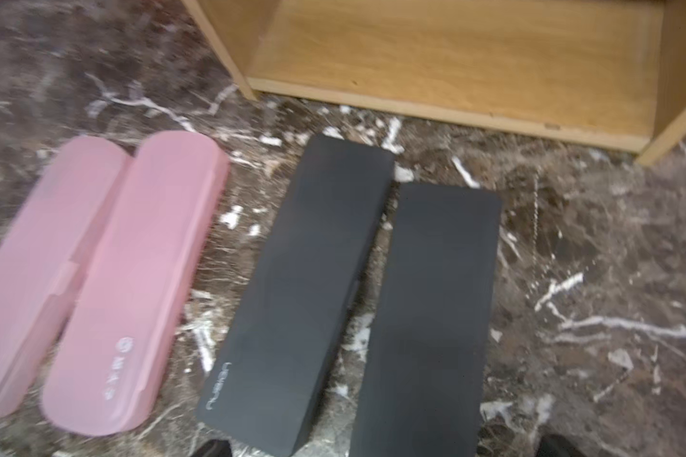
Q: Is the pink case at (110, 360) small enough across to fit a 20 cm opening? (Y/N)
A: Y
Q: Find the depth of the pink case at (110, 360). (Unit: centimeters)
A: 21.9
